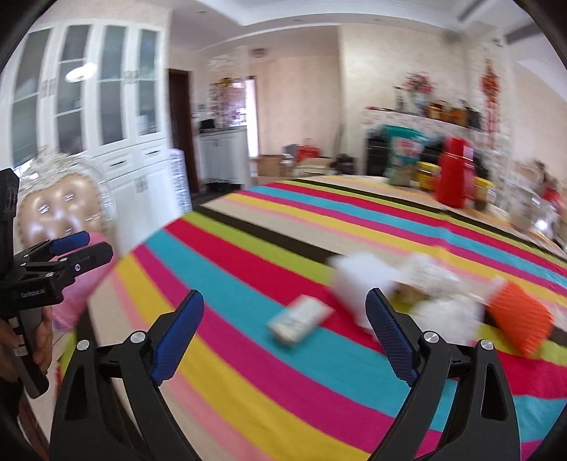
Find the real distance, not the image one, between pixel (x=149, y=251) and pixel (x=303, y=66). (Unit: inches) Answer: 168.7 inches
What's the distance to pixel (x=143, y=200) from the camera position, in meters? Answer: 1.602 meters
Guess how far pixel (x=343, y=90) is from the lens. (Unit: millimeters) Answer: 2232 millimeters
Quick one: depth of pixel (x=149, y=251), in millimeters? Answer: 394 millimeters
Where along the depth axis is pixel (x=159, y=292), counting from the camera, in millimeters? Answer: 290 millimeters
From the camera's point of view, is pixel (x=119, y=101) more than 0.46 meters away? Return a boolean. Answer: true
